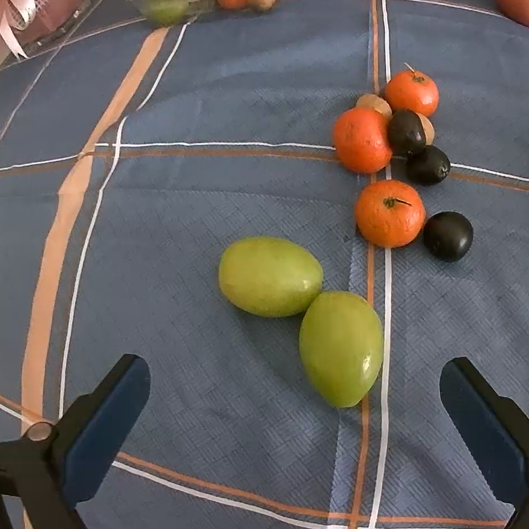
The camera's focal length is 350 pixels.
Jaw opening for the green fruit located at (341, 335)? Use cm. Around 3.7 cm, I'd say.
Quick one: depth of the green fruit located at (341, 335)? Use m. Roughly 0.146 m.
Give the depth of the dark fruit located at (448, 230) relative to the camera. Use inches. Roughly 6.7 in from the viewpoint.
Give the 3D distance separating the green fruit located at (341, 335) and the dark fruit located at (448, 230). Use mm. Roughly 80 mm.
